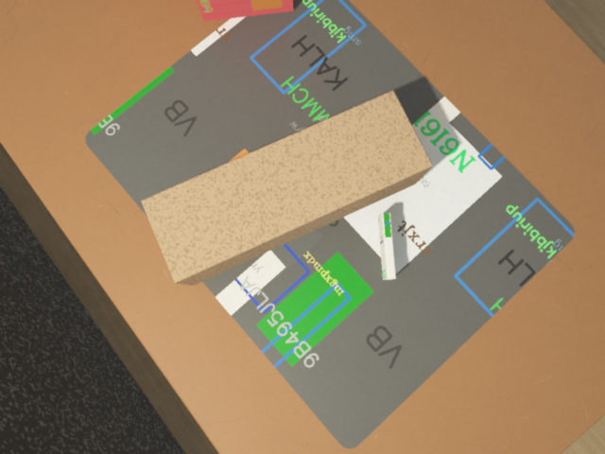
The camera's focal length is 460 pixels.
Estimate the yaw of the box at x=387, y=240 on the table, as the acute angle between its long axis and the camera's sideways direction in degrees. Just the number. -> 87
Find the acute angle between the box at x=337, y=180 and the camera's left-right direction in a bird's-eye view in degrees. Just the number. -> 25
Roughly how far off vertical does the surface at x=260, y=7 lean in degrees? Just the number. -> 0
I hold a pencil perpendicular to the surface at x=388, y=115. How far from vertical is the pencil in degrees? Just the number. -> 0
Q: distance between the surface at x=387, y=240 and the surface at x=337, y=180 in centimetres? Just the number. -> 7.5
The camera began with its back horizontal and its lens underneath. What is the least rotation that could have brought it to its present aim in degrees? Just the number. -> 9
